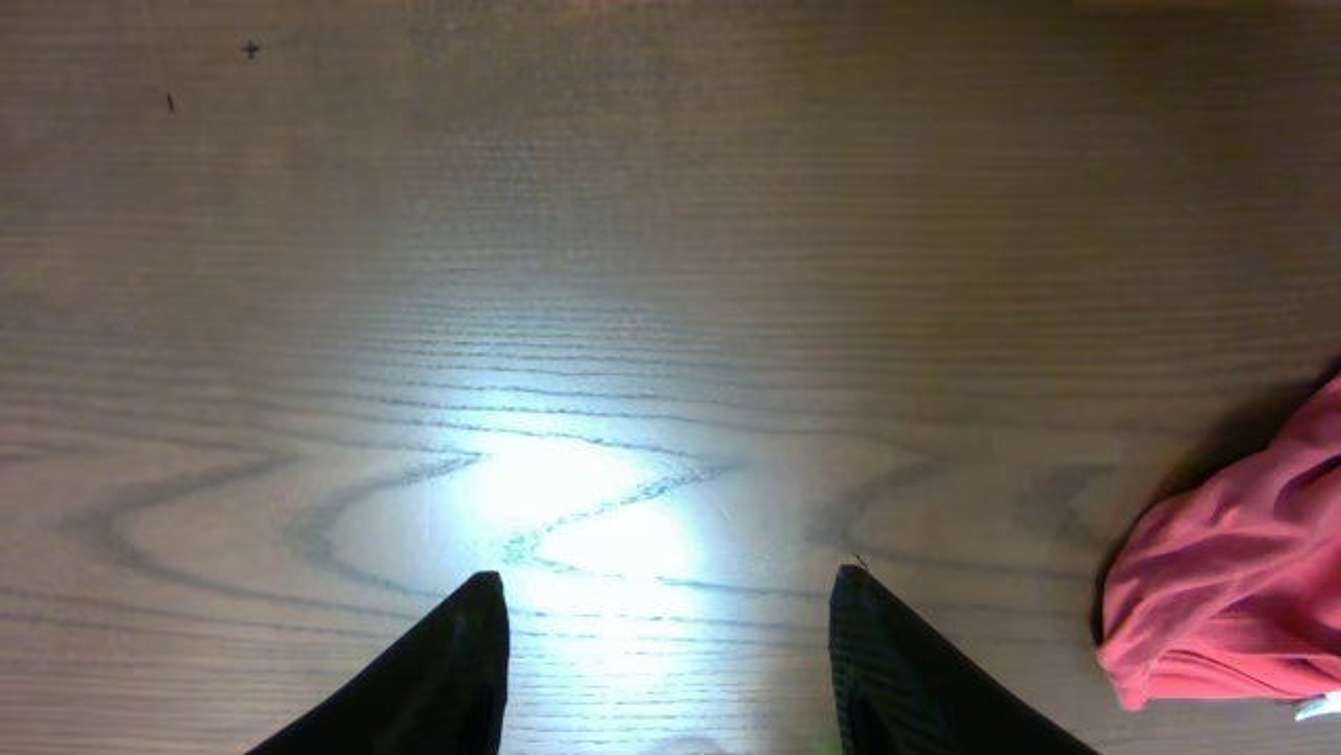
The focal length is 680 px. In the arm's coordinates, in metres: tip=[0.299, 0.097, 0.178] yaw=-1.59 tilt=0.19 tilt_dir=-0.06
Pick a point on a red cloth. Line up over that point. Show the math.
Red cloth: at (1222, 586)
Where the gripper would land: (663, 348)
Offset right in the picture: about 0.236 m
Offset up in the picture: about -0.095 m
Picture right, in the arm's axes = (cos(yaw), sin(yaw)) = (cos(-1.59), sin(-1.59)) = (-0.019, -1.000)
Picture up, in the arm's axes = (-sin(yaw), cos(yaw)) = (1.000, -0.019)
Move = offset right * picture right + offset up * picture up = 0.236 * (-0.019, -1.000) + (-0.095) * (1.000, -0.019) = (-0.099, -0.234) m
Goal = tip + move = (0.299, 0.097) + (-0.099, -0.234) = (0.200, -0.137) m
Distance to move = sqrt((-0.099)^2 + (-0.234)^2) = 0.254 m
Lined up before the move (within 0.02 m)? 0.254 >= 0.02, so no
